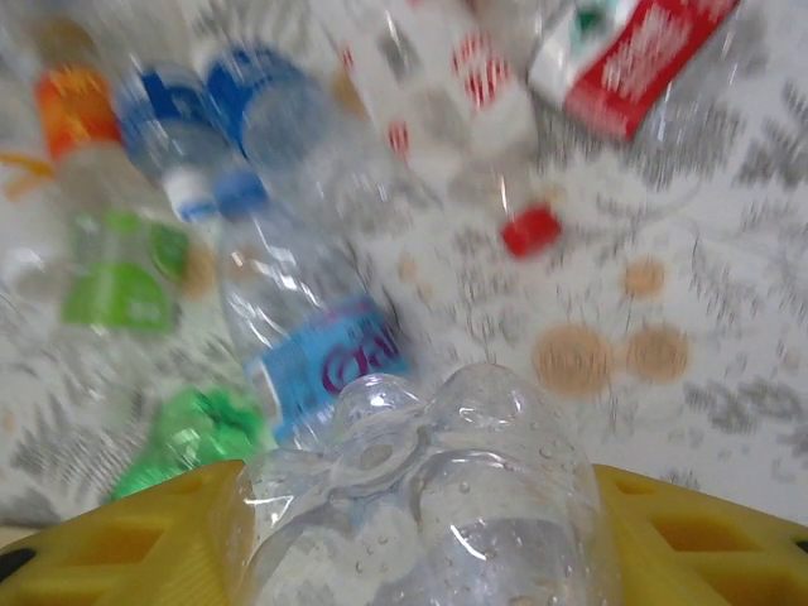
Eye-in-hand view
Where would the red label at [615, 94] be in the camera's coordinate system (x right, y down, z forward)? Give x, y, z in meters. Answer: (0.098, -0.098, 0.231)
